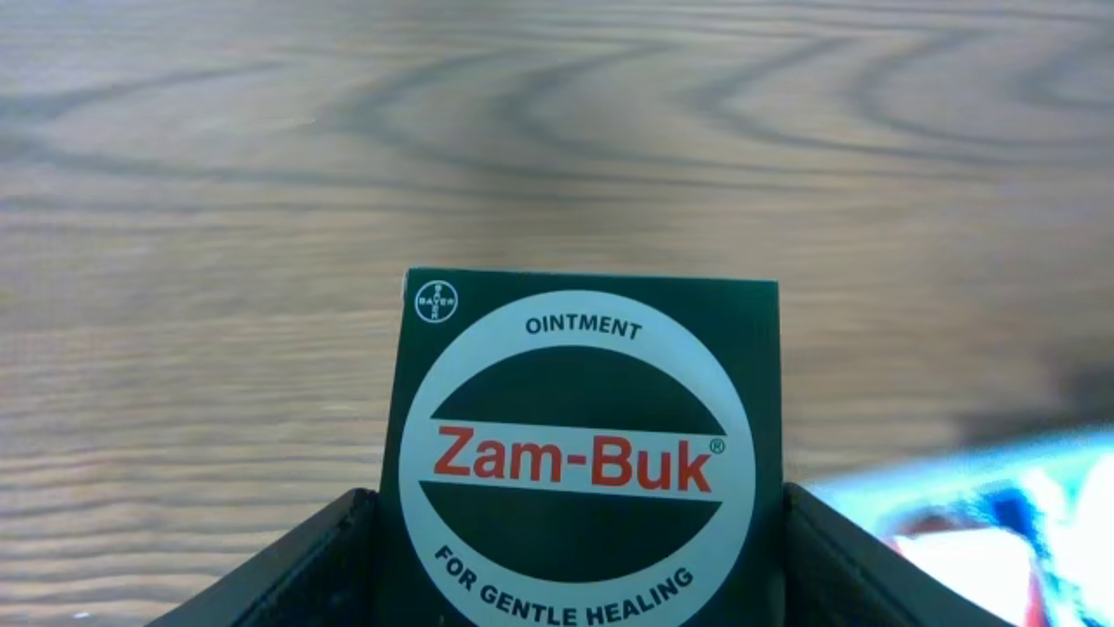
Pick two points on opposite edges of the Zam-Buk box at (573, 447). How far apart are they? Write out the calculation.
Actual size ≈ 5.9 cm
Opposite edges: (387, 447), (780, 447)
Apparent size = 780 - 387 = 393 px
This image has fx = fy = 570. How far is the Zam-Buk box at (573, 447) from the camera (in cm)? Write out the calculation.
Depth = focal length * actual size / apparent size = 570 * 5.9 / 393 = 8.6 cm
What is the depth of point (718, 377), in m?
0.085
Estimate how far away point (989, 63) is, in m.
0.339
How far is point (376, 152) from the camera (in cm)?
30.9
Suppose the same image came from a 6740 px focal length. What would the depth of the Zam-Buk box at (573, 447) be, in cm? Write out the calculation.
Depth = focal length * actual size / apparent size = 6740 * 5.9 / 393 = 101.2 cm
